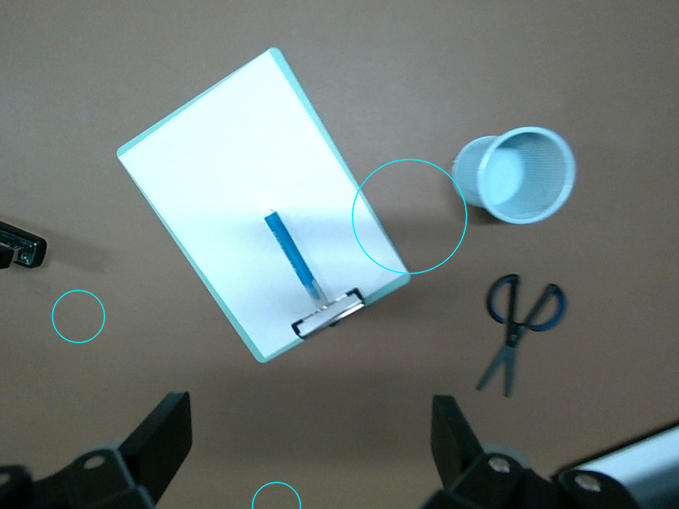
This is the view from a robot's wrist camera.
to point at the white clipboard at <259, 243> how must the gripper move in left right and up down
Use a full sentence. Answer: Lining up the fingers on the white clipboard at <259, 243> means moving them 0.085m to the left and 0.037m up.
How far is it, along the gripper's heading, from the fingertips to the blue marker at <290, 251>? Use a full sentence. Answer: Looking down the gripper's axis, the fingertips are behind the blue marker at <290, 251> by 0.323m.
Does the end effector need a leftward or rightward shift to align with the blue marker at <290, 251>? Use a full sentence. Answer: The lateral correction needed for the blue marker at <290, 251> is to the left.
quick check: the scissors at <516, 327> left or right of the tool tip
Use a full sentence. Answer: In this image, the scissors at <516, 327> sit on the gripper's right.
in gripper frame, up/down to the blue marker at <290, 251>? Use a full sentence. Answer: In the wrist camera image, the vertical offset of the blue marker at <290, 251> from the gripper's pointing line is 0.028m up.
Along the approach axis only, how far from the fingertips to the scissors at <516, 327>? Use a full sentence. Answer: The forward offset of the scissors at <516, 327> from the gripper's fingertips along the gripper's pointing direction is 0.341m.
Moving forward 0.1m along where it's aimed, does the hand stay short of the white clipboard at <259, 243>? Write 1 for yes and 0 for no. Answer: 1
